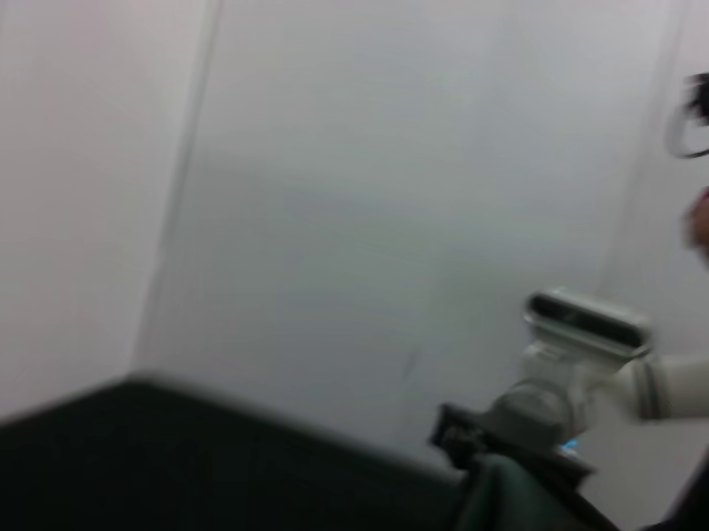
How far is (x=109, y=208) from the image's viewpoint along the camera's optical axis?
83.0cm

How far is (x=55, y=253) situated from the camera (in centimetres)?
75.0

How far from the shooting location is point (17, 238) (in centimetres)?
68.3

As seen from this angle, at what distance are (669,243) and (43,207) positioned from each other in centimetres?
80.2

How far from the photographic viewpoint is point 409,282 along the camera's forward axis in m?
0.96

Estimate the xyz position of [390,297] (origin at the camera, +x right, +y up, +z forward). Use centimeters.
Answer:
(6.2, -4.1, 96.5)

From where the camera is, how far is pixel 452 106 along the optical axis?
94.5cm

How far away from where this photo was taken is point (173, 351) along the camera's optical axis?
0.97 metres

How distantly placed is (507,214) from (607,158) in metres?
0.16

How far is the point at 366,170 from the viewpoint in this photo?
3.127 feet

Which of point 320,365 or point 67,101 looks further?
point 320,365

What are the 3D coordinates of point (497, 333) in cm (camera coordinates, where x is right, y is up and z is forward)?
(21.5, -9.3, 96.5)

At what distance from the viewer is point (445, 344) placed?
968 millimetres

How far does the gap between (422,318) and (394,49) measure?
1.246 feet

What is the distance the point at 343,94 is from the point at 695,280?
55.4 cm

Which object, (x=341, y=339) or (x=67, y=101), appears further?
(x=341, y=339)

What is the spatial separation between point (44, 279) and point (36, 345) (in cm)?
7.9

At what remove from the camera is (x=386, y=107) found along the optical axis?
947 mm

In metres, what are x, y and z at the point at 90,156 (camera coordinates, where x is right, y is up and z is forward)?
(-0.289, 0.127, 0.767)

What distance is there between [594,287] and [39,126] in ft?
2.40
